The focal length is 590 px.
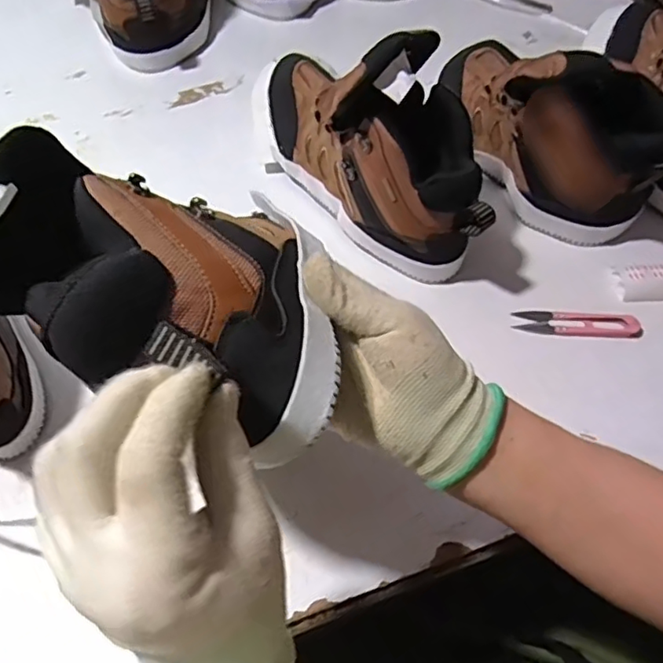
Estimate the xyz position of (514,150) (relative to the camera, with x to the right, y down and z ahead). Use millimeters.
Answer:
(168, -166, 537)

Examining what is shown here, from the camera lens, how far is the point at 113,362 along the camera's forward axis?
0.229 metres

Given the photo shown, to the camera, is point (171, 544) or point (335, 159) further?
point (335, 159)

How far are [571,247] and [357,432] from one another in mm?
346

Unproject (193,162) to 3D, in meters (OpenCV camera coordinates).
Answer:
(-0.149, -0.183, 0.634)

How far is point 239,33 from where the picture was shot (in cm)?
76.4

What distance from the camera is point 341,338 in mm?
307

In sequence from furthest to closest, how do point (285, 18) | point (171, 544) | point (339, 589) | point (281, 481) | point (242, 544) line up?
point (285, 18), point (281, 481), point (339, 589), point (242, 544), point (171, 544)

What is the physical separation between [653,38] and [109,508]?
670 millimetres

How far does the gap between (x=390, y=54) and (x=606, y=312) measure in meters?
0.280

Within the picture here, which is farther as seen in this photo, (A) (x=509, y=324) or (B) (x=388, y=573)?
(A) (x=509, y=324)

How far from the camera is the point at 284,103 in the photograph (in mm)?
598

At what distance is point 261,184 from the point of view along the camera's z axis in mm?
604

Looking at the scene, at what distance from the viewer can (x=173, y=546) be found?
17.7cm

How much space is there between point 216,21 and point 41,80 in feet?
0.779

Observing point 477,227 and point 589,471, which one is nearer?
point 589,471

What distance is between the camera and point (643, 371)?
18.91 inches

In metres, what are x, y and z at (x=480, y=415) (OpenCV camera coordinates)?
(0.075, 0.042, 0.295)

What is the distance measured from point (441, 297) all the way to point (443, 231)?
0.245 feet

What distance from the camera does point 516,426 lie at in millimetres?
307

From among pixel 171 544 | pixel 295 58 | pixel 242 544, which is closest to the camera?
pixel 171 544

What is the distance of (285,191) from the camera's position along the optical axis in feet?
1.953

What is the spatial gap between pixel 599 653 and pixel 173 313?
51.1 centimetres
